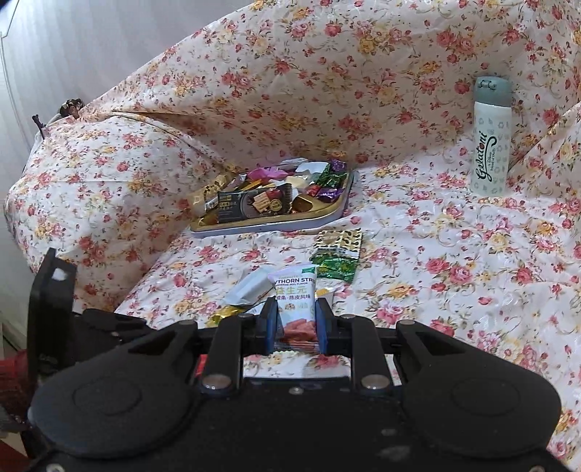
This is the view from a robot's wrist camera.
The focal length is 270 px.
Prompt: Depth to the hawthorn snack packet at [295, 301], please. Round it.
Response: 14 centimeters

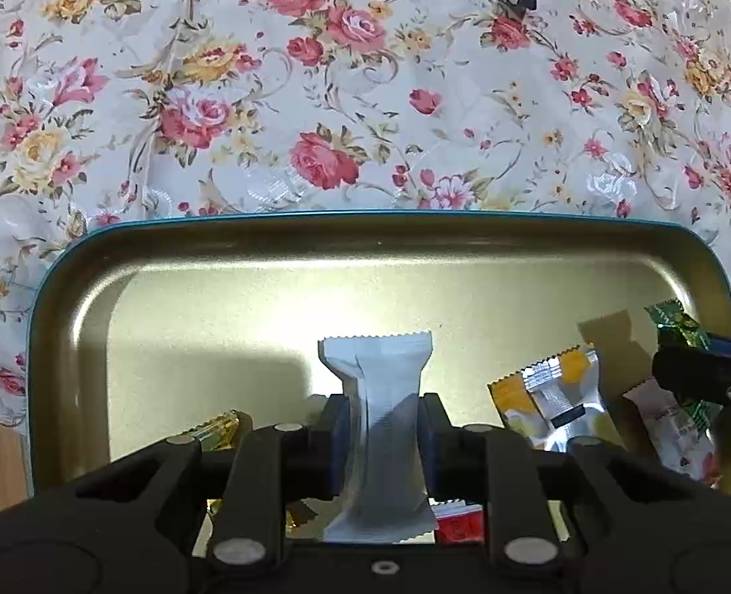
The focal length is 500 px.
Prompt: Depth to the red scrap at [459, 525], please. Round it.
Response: 19 centimeters

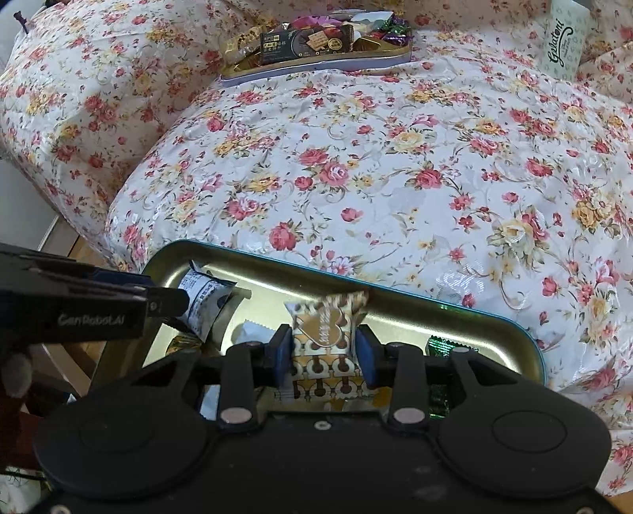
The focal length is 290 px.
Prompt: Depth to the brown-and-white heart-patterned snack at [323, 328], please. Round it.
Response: 14 centimeters

